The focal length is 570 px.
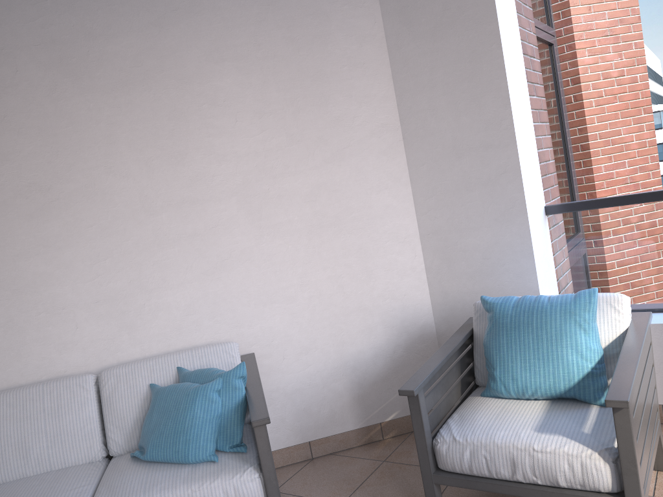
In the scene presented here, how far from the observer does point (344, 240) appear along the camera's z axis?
120 inches

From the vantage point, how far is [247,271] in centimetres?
295

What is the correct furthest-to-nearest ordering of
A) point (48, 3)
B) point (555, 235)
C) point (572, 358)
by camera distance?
point (555, 235) → point (48, 3) → point (572, 358)

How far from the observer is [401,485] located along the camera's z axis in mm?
2646

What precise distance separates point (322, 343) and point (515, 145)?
140cm

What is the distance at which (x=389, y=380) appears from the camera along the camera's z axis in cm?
313

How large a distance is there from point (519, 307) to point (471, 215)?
69cm

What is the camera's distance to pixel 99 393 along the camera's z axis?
2719 millimetres

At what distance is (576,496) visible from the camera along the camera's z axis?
1.92 meters

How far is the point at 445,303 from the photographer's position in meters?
3.11

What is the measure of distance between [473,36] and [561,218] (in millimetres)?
1046

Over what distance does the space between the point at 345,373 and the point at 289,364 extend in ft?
1.02

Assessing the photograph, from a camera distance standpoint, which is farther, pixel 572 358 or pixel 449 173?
pixel 449 173

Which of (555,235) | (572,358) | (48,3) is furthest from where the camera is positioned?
(555,235)

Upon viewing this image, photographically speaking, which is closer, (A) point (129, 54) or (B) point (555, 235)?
(A) point (129, 54)

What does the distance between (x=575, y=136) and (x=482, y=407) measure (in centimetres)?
354

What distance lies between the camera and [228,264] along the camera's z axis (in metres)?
2.93

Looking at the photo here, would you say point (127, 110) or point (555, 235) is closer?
point (127, 110)

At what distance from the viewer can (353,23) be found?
2.98 metres

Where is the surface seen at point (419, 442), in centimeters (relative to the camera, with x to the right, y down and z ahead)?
(34, 75, 222)

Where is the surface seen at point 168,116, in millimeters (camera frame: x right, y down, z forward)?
(-804, -651, 2835)

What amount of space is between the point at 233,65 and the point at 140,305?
1291 mm

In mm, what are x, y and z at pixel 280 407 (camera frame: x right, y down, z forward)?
(-268, 839, 3031)
